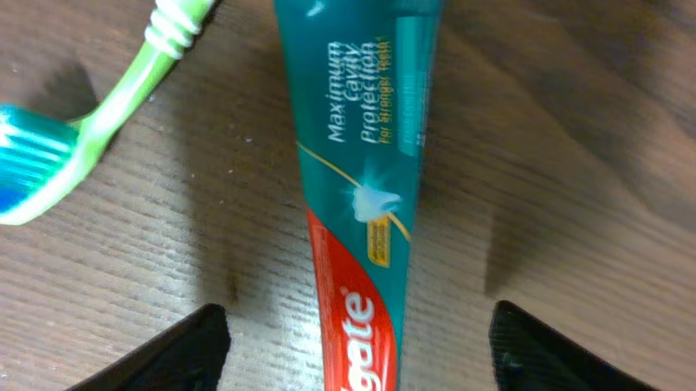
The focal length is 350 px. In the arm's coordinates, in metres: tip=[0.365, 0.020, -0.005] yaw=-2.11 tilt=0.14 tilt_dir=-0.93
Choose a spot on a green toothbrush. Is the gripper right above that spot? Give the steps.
Green toothbrush: pixel (51, 150)
Where the gripper would land: (347, 321)
Error right in the picture ~ -0.061 m
Error up in the picture ~ 0.047 m
Picture right, in the arm's axes = (cos(yaw), sin(yaw)) = (cos(-2.11), sin(-2.11)) = (-0.513, -0.858)
Picture up, in the arm's axes = (-sin(yaw), cos(yaw)) = (0.858, -0.513)
Move = error right * picture right + error up * picture up = -0.061 * (-0.513, -0.858) + 0.047 * (0.858, -0.513) = (0.072, 0.028) m
Goal = tip + move = (0.365, 0.020) + (0.072, 0.028) = (0.437, 0.048) m
Distance to move = sqrt(0.072**2 + 0.028**2) = 0.077 m
Lined up (within 0.02 m)? 0.077 >= 0.02, so no
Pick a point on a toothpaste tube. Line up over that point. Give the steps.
Toothpaste tube: pixel (359, 42)
Where the gripper would land: (347, 321)
Error right in the picture ~ 0.002 m
Error up in the picture ~ 0.069 m
Picture right, in the arm's axes = (cos(yaw), sin(yaw)) = (cos(-2.11), sin(-2.11)) = (-0.513, -0.858)
Picture up, in the arm's axes = (-sin(yaw), cos(yaw)) = (0.858, -0.513)
Move = error right * picture right + error up * picture up = 0.002 * (-0.513, -0.858) + 0.069 * (0.858, -0.513) = (0.058, -0.037) m
Goal = tip + move = (0.365, 0.020) + (0.058, -0.037) = (0.423, -0.017) m
Distance to move = sqrt(0.058**2 + (-0.037)**2) = 0.069 m
Lined up to begin with (within 0.02 m)? 0.069 >= 0.02, so no
